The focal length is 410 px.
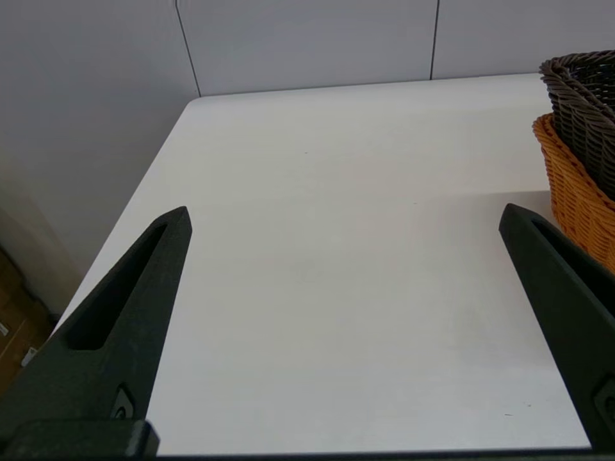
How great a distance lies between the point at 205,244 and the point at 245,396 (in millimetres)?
179

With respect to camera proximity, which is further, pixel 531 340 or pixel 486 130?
pixel 486 130

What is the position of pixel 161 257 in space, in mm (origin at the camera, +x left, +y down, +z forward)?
(34, 6, 98)

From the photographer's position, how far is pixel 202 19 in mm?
661

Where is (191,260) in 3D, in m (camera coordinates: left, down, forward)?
(0.114, 0.030, 0.413)

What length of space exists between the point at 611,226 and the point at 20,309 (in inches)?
48.76

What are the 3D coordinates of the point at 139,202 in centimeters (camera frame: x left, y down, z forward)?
(19.9, -3.3, 49.7)

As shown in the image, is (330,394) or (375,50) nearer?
(330,394)

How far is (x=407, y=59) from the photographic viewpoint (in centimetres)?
69.7

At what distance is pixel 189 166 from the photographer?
1.810 feet

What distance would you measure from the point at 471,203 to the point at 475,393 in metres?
0.228

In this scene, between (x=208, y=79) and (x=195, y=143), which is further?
(x=208, y=79)

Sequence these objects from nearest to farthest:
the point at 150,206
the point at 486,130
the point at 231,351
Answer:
the point at 231,351 → the point at 150,206 → the point at 486,130

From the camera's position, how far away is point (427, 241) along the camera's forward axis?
0.409 meters

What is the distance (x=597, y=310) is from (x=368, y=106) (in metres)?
0.614

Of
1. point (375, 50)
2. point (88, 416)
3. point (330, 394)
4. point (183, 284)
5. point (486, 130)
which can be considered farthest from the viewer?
point (375, 50)

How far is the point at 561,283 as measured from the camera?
0.090 meters

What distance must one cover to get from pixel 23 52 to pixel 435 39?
0.681 m

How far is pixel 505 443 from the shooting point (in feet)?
0.840

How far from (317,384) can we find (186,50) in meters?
0.603

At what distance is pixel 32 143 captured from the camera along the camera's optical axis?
31.75 inches

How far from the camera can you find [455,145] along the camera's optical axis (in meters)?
0.548

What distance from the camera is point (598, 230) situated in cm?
30.8
